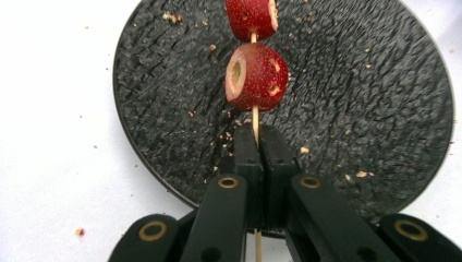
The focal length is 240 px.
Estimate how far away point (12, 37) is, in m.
0.170
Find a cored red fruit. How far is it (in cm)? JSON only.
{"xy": [257, 73], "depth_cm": 9.1}
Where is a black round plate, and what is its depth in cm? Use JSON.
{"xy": [363, 111], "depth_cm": 15.0}
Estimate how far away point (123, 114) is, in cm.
12.7
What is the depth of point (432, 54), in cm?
15.7
